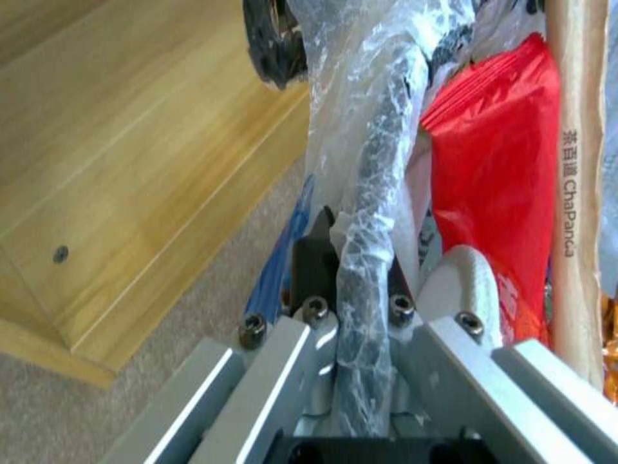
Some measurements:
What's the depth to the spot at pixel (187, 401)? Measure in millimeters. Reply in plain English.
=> The distance from the camera to the spot at pixel (187, 401) is 69 millimeters.
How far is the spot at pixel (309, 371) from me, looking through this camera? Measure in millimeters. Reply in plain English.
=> In camera coordinates, the spot at pixel (309, 371) has a depth of 88 millimeters.
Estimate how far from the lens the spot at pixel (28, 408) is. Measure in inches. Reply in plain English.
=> Looking through the camera, the spot at pixel (28, 408) is about 12.9 inches away.
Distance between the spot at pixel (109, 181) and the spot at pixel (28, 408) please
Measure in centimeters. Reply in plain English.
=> The vector from the spot at pixel (109, 181) to the spot at pixel (28, 408) has a length of 19.9 centimeters.
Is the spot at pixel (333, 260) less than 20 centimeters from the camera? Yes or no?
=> Yes.
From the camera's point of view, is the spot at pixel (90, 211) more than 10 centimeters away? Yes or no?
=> Yes.
